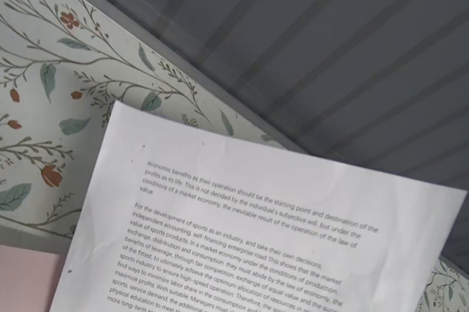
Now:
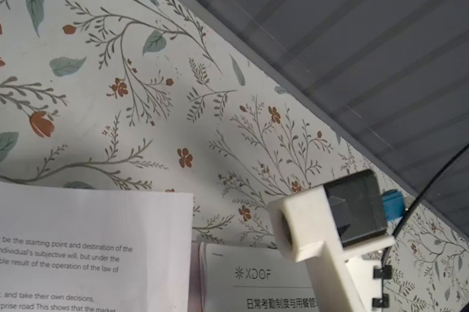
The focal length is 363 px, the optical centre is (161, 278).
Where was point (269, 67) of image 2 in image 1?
[256, 117]
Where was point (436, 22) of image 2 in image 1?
[404, 78]
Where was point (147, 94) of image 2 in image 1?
hidden
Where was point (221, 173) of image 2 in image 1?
hidden
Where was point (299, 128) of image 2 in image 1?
hidden
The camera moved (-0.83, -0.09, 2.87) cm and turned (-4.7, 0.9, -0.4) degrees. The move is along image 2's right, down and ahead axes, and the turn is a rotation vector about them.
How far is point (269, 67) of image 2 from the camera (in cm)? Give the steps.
Same point in image 1: (256, 117)
Lens distortion: small, but non-square pixels can throw off triangulation
Estimated depth ≈ 41.5 cm
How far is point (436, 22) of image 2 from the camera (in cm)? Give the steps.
Same point in image 1: (404, 78)
Lens distortion: small, but non-square pixels can throw off triangulation
Estimated depth ≈ 36.3 cm
